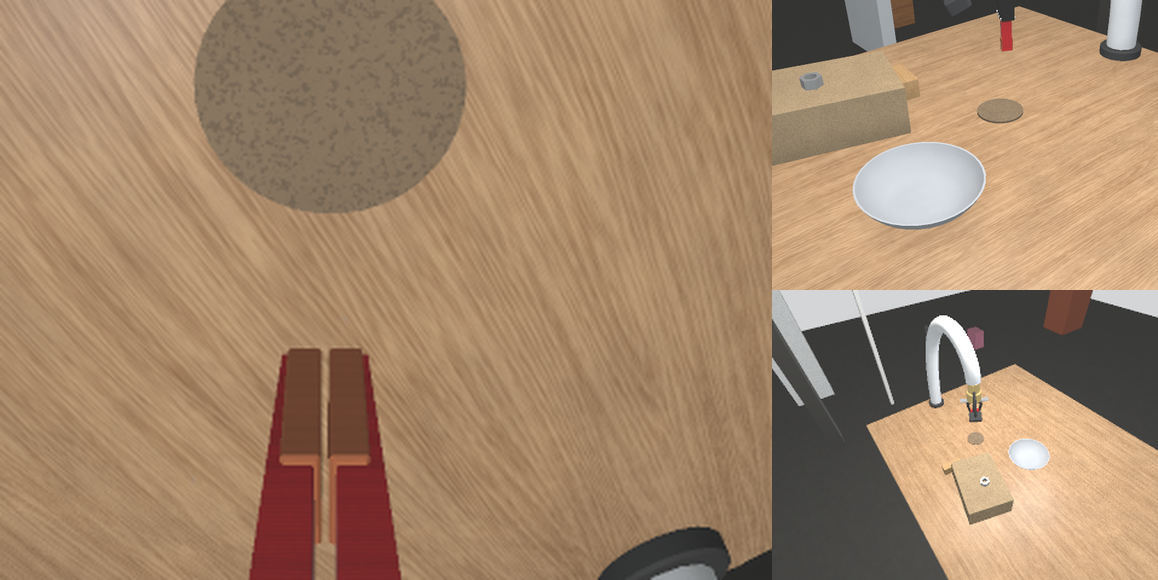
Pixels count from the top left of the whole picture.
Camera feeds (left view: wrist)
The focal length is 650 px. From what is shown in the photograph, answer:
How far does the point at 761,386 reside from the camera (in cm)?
29.2

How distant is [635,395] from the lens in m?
0.285

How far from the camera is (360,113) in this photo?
197 millimetres

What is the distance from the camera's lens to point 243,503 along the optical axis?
1.028 feet

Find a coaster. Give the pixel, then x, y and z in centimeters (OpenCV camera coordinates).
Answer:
(330, 84), at (-1.6, -6.3, 19.0)

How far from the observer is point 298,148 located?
0.202 metres

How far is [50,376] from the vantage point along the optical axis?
0.261 metres

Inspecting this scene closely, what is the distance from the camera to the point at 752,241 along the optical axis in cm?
24.1

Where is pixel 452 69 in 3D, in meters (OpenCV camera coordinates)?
(0.021, -0.067, 0.190)

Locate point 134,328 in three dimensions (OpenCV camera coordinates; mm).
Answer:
(-100, 17, 246)

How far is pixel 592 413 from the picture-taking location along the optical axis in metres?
0.289
